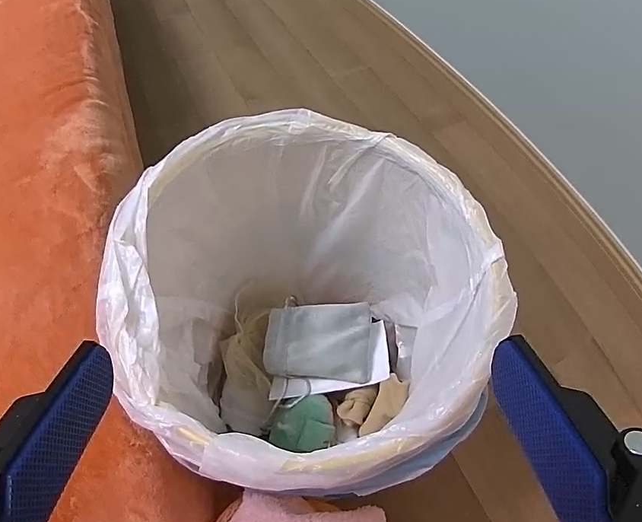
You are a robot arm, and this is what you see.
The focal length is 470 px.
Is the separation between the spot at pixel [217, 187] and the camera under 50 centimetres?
yes

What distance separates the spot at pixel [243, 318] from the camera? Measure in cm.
around 44.6 centimetres

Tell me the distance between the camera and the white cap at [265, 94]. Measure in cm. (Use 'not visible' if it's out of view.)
not visible

